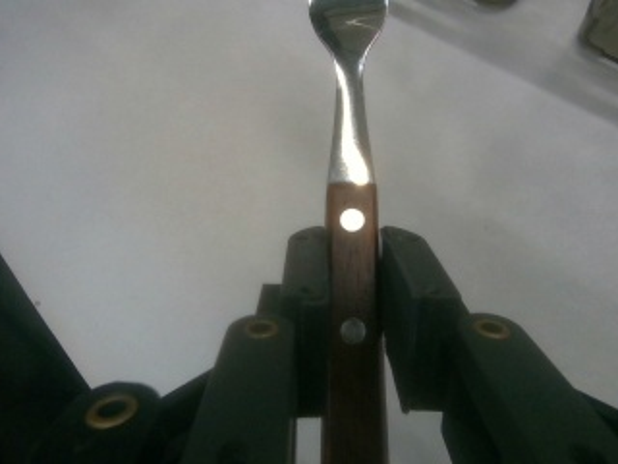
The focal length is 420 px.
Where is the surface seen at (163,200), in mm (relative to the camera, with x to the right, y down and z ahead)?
(-70, -15, 203)

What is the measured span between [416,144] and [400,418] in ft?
0.357

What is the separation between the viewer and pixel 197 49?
23.1cm

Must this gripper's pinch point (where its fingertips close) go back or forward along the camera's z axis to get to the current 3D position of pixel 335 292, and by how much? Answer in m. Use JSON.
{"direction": "back", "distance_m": 0.025}

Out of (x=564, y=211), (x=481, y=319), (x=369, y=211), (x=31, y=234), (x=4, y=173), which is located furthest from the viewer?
(x=4, y=173)

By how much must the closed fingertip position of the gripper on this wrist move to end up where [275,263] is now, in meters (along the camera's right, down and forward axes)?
(-0.025, 0.007, 0.066)

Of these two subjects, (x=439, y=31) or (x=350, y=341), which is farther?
(x=439, y=31)

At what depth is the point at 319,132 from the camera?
193 millimetres

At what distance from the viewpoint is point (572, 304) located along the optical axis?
0.144m

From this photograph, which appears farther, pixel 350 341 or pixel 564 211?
pixel 564 211

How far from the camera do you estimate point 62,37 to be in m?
0.265

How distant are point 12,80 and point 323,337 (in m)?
0.292

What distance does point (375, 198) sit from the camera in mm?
91

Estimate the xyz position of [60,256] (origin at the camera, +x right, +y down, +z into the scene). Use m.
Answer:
(-0.122, 0.012, 0.208)

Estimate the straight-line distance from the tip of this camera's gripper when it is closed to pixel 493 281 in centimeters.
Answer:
7.2

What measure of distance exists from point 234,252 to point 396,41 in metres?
0.125

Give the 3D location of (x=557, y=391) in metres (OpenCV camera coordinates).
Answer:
(0.032, 0.021, 0.053)

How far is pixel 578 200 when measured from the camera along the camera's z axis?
6.10 inches

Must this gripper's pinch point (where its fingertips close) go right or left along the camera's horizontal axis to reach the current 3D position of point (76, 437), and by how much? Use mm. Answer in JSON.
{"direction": "left", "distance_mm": 38}

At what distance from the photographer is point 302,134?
19.6 centimetres

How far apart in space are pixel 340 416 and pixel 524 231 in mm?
113

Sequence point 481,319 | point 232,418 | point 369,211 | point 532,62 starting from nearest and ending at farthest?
point 232,418 → point 481,319 → point 369,211 → point 532,62

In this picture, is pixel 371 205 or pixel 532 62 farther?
pixel 532 62

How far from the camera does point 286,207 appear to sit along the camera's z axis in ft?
0.607

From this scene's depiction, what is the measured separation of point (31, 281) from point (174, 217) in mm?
80

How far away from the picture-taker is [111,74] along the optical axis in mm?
242

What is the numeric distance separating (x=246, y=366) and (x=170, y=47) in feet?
0.747
